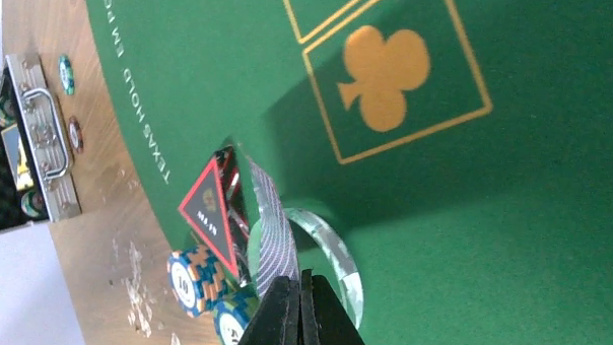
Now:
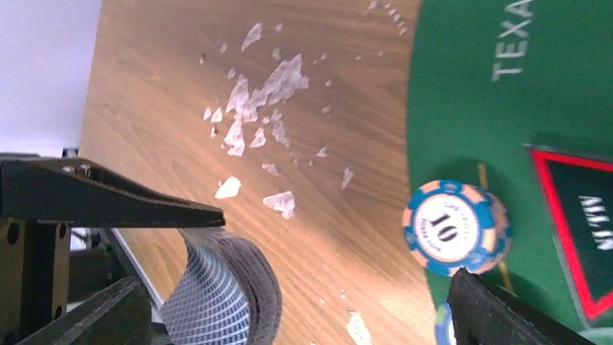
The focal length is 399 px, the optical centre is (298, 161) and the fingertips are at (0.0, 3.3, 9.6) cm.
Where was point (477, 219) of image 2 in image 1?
[183, 266]
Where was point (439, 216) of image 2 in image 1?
[178, 280]
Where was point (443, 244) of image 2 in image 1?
[188, 295]
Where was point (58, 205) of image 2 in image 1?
out of view
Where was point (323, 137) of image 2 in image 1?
[160, 280]
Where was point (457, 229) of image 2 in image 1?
[185, 280]
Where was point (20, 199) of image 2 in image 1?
out of view
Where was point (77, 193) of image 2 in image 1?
out of view
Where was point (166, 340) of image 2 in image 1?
out of view
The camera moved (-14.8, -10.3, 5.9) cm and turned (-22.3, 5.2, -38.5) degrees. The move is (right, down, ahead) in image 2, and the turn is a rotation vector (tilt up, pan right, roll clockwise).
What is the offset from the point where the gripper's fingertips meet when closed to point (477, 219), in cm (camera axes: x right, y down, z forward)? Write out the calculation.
Same point in image 1: (183, 266)
Lens distortion: small
Corrected for the turn = (183, 266) rotated by (22.3, -5.2, 38.5) degrees = (152, 9)
Shift in x = 152 − 477 = -325 px
Pixels from centre = 152 − 298 = -146 px
Depth = (focal length × move right − pixels from centre × move ahead) / shift = (399 × (-14.8) − (-146) × 5.9) / (-325) = (-5905.2 − (-861.4)) / (-325) = -5043.8 / (-325) = 15.5 cm
Right of the camera = (x − centre x) × depth / focal length = (477 − 298) × 15.5 / 399 = 7.0 cm
Down from the camera = (y − centre y) × depth / focal length = (219 − 161) × 15.5 / 399 = 2.3 cm
From the fingertips = (right, down, depth) − fingertips = (7.0, 2.3, 15.5) − (0.0, 3.3, 9.6) = (7.0, -1.0, 5.9) cm
Between the fingers? no
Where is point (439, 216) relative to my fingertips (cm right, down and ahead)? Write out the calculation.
Same point in image 1: (178, 280)
Lens distortion: small
Corrected for the turn = (178, 280) rotated by (22.3, -5.2, 38.5) degrees = (140, 18)
Shift in x = 140 − 439 = -299 px
Pixels from centre = 140 − 298 = -158 px
Depth = (focal length × move right − pixels from centre × move ahead) / shift = (399 × (-14.8) − (-158) × 5.9) / (-299) = (-5905.2 − (-932.2)) / (-299) = -4973 / (-299) = 16.6 cm
Right of the camera = (x − centre x) × depth / focal length = (439 − 298) × 16.6 / 399 = 5.9 cm
Down from the camera = (y − centre y) × depth / focal length = (216 − 161) × 16.6 / 399 = 2.3 cm
From the fingertips = (right, down, depth) − fingertips = (5.9, 2.3, 16.6) − (0.0, 3.3, 9.6) = (5.9, -1.0, 7.0) cm
Between the fingers? no
